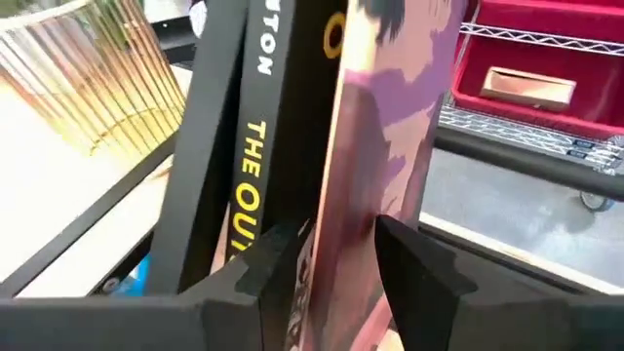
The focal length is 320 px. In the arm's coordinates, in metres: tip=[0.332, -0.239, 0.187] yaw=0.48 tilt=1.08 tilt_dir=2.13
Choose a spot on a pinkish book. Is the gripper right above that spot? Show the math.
Pinkish book: at (375, 137)
Going straight down, the gripper lands at: (342, 229)
Offset right in the picture ≈ 0.013 m
Offset up in the picture ≈ 0.011 m
Picture right, in the arm's axes = (cos(yaw), sin(yaw)) = (cos(0.48), sin(0.48)) = (0.887, 0.462)
Picture up, in the arm's axes = (-sin(yaw), cos(yaw)) = (-0.462, 0.887)
Move = offset right × picture right + offset up × picture up = 0.013 × (0.887, 0.462) + 0.011 × (-0.462, 0.887) = (0.006, 0.016) m
New position = tip + move = (0.332, -0.239) + (0.006, 0.016) = (0.338, -0.223) m
Length of the move = √(0.006² + 0.016²) = 0.017 m
Lined up (within 0.02 m)? 0.017 < 0.02, so yes
